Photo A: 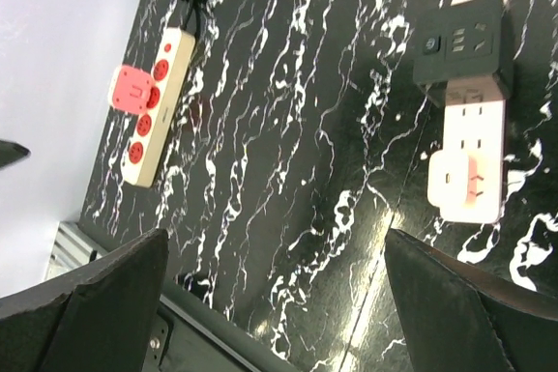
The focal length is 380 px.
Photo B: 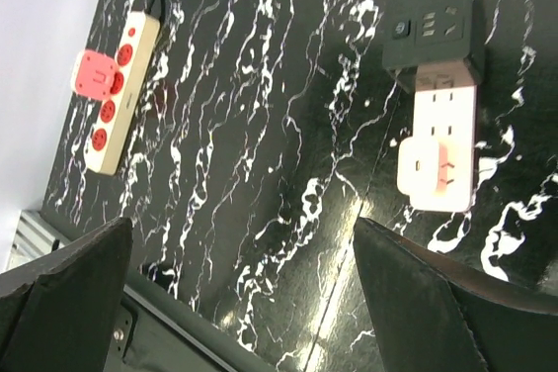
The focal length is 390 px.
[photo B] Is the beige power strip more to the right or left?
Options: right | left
left
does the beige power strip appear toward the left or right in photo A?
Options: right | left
left
